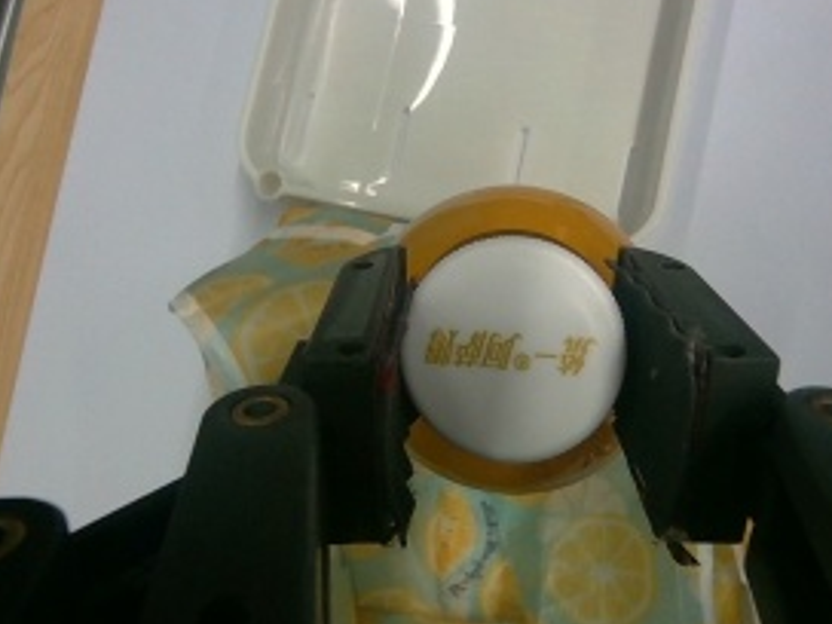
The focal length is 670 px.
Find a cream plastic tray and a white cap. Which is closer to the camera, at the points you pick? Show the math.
Cream plastic tray: pixel (475, 44), depth ~ 34.7 cm
White cap: pixel (515, 334), depth ~ 9.3 cm
Depths: 9.3 < 34.7
Closer: white cap
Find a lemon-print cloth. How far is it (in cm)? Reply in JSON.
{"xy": [542, 567], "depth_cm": 29.2}
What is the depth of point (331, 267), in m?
0.243
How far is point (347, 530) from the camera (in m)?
0.080
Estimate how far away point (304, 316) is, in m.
0.221
